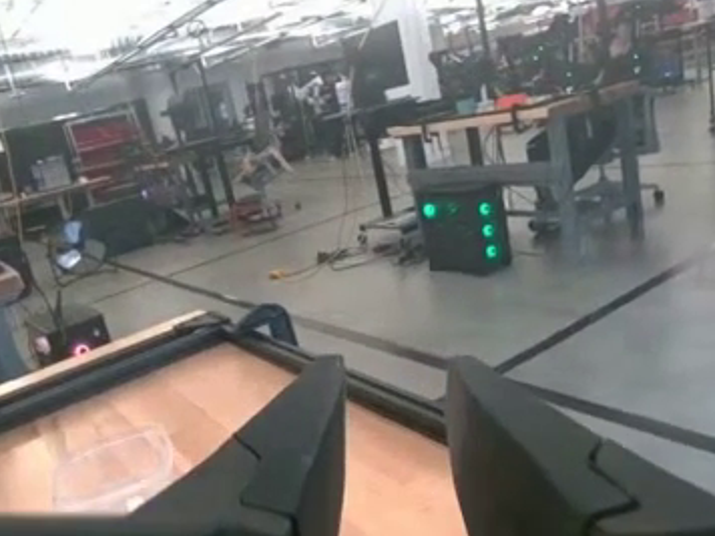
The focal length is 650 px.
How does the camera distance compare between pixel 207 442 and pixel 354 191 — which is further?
pixel 354 191

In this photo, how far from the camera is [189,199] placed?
4.833 metres

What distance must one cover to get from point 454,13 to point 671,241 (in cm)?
177.0

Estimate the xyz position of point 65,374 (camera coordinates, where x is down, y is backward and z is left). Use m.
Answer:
(0.131, -0.779, 0.361)

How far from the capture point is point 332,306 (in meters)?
3.478

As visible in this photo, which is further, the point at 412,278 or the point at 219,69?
the point at 219,69

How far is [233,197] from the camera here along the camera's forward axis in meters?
4.931

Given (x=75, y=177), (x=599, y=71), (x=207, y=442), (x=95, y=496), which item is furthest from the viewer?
(x=75, y=177)

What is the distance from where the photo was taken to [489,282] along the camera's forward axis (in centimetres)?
333.7

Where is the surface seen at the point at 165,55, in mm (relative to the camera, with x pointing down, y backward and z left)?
(-1524, -4641, 1379)

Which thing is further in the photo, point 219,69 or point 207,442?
point 219,69

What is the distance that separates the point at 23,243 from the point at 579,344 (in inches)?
142.92

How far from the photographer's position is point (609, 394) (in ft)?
7.050

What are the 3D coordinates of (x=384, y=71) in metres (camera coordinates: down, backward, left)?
(-1.214, -4.062, -0.163)

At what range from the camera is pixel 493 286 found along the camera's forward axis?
3.261 meters

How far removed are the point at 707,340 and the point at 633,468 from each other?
2.634 meters

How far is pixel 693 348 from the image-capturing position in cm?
233.7

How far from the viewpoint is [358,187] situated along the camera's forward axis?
4914 millimetres

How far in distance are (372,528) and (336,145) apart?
184.14 inches

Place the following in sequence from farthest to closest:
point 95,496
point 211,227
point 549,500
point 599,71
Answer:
point 211,227
point 599,71
point 95,496
point 549,500

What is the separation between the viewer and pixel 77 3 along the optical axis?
432.6 centimetres

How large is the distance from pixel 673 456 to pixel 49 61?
433.5 cm
